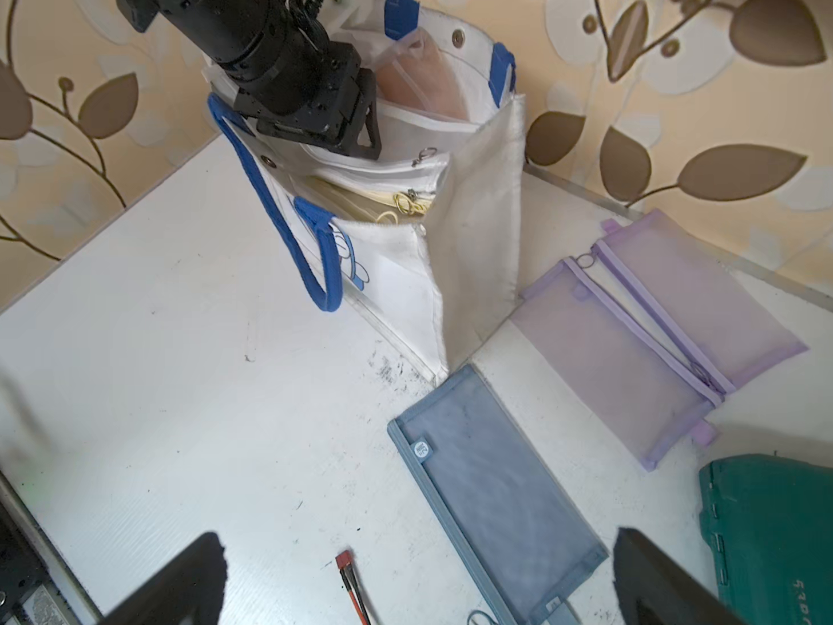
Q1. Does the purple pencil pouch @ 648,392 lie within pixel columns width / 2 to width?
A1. Yes.

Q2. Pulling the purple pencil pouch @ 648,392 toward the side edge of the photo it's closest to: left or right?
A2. Right.

